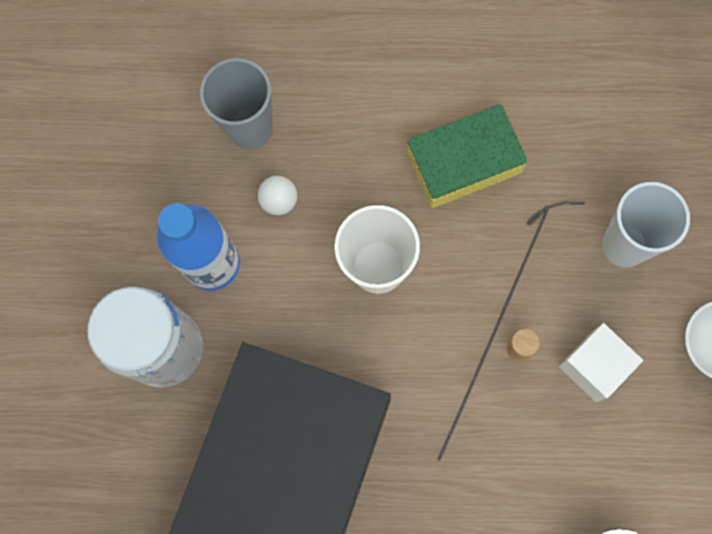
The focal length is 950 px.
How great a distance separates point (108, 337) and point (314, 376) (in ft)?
0.607

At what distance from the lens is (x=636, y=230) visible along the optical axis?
960 millimetres

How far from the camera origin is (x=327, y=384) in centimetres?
86.5

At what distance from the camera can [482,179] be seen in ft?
3.097

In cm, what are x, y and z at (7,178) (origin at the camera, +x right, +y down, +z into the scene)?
(-36.5, -9.3, 100.2)

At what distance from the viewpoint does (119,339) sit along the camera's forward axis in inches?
32.49

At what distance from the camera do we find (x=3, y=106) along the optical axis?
1020 millimetres

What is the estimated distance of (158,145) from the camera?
100.4cm

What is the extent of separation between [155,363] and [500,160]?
0.389 m

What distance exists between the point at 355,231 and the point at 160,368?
8.86 inches

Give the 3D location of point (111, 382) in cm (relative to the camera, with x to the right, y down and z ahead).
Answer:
(-24.3, 11.5, 95.1)

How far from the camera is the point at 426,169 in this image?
3.108ft

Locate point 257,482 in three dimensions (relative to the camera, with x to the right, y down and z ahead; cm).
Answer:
(-8.8, 19.2, 84.9)

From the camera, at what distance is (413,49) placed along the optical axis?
1017 mm

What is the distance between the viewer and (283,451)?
2.801 ft

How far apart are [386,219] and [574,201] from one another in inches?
8.11

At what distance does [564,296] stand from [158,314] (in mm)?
402

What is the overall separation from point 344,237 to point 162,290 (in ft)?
0.672
